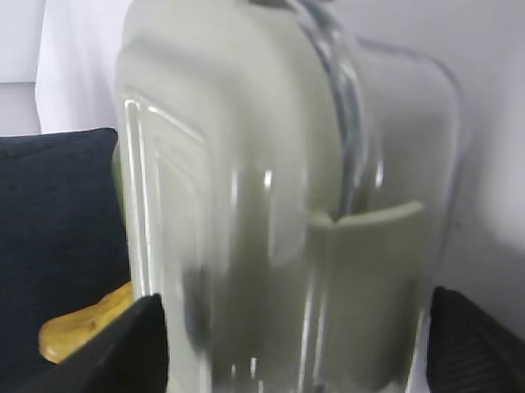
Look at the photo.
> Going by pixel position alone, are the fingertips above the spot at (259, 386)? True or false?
True.
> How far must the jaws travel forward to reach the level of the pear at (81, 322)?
Around 14.3 centimetres.
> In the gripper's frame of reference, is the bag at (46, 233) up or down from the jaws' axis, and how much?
Down: 6.7 centimetres.
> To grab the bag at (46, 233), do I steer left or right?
Left.
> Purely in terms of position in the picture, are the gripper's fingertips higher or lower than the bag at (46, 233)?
Lower.
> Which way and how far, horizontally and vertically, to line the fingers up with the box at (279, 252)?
Left: 0.3 centimetres / up: 3.2 centimetres.
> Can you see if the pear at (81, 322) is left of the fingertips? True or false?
True.
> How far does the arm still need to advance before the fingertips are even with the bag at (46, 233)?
Around 19.7 centimetres.
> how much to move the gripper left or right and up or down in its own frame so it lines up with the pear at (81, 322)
Left: 12.2 centimetres / down: 9.9 centimetres.
